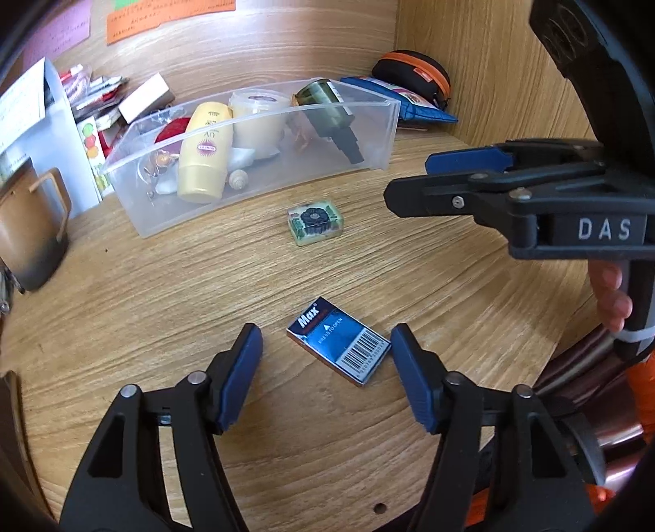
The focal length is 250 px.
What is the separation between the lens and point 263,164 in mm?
185

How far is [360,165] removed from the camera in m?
0.23

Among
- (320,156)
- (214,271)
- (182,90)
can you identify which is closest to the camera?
(214,271)

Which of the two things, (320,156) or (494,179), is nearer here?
(494,179)

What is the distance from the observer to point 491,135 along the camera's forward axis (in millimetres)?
297

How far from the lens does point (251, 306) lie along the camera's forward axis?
138mm

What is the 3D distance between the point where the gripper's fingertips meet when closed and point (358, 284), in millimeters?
36

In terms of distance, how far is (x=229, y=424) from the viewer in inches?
2.53

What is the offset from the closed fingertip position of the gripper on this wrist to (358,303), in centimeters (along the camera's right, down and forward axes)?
(1.8, -1.3, 1.1)

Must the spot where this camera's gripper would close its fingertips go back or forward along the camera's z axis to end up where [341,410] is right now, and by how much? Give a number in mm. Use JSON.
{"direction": "back", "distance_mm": 29}

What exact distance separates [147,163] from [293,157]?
0.382ft

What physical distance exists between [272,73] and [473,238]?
39.8cm

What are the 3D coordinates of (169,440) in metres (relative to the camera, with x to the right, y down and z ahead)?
(-0.077, 0.086, 0.082)

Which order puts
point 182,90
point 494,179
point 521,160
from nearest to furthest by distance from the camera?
1. point 494,179
2. point 521,160
3. point 182,90

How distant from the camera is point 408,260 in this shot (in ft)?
0.54

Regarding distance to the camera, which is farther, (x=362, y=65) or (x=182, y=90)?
(x=362, y=65)

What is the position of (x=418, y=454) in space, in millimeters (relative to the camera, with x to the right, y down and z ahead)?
(42, 87, 86)

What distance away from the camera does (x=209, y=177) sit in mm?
168

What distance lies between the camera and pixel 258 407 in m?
0.10

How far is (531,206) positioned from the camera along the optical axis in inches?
1.85

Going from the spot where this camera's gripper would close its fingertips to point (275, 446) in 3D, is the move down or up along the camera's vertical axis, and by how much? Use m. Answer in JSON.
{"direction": "down", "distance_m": 0.046}

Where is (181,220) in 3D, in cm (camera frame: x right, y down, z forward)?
(-12.1, -3.6, 18.1)

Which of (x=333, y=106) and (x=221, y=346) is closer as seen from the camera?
(x=221, y=346)

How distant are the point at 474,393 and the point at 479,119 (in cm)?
41.6

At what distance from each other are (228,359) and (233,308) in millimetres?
54

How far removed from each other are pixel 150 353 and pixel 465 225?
0.827ft

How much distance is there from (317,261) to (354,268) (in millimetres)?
24
